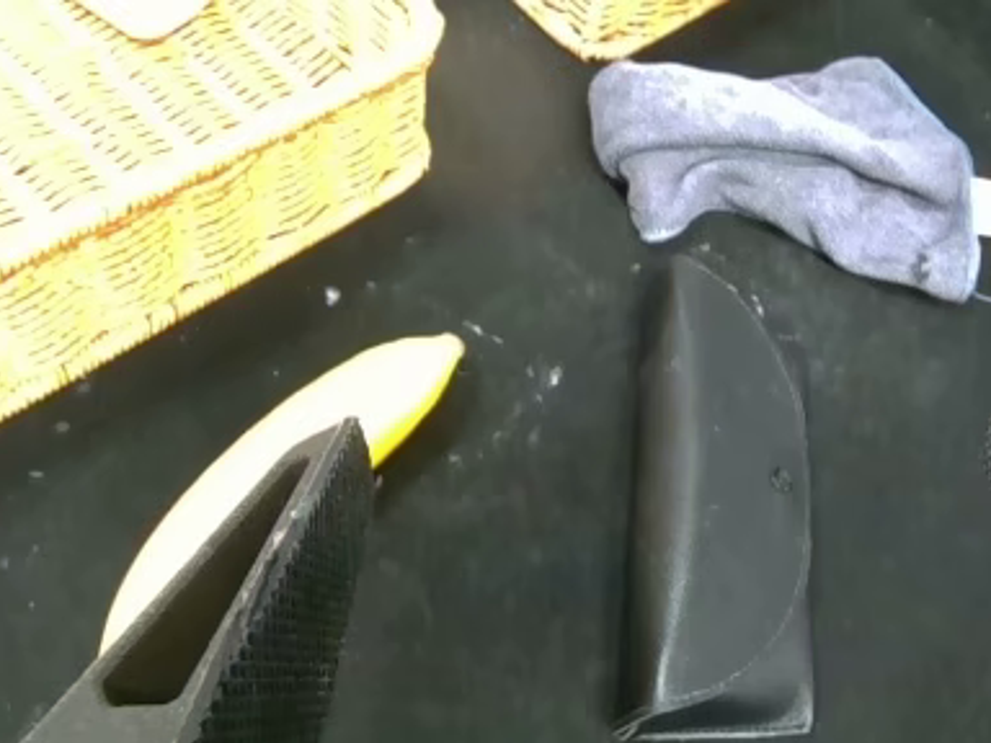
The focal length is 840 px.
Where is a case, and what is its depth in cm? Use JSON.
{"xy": [710, 517], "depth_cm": 27.9}
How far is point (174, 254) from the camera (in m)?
0.281
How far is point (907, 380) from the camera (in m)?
0.367
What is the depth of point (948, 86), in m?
0.458
